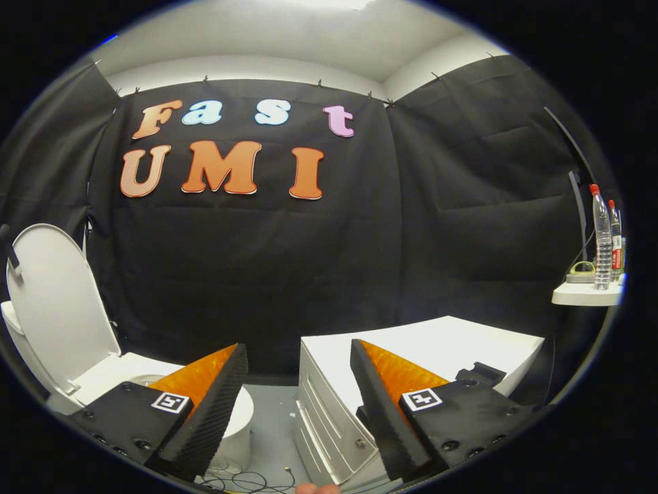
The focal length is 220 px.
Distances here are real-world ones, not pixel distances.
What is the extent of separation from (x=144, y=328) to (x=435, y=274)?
1.689 metres

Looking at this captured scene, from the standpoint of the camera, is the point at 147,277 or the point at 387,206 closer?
the point at 147,277

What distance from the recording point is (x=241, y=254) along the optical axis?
3.284 ft

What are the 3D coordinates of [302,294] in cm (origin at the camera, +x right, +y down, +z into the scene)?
(-13.0, 27.7, 109.3)

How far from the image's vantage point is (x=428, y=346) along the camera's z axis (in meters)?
0.492

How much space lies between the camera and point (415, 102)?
1.122 m

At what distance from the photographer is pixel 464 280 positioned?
936 mm

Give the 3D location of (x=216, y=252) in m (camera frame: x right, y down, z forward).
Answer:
(-0.539, 0.031, 0.964)

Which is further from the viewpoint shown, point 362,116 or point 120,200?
point 362,116

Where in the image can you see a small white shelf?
[586, 293]

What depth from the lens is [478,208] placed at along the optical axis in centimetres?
87.8

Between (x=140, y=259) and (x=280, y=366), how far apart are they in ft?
3.418

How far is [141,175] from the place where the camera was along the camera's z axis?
810mm

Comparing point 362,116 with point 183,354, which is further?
point 362,116

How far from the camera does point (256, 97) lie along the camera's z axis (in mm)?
987

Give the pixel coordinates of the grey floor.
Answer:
(274, 418)

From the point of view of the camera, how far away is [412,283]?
1.189 m

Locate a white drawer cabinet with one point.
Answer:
(439, 357)

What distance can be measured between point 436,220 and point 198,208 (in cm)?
123.6

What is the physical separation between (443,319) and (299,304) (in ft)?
2.289

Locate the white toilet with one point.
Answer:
(127, 374)
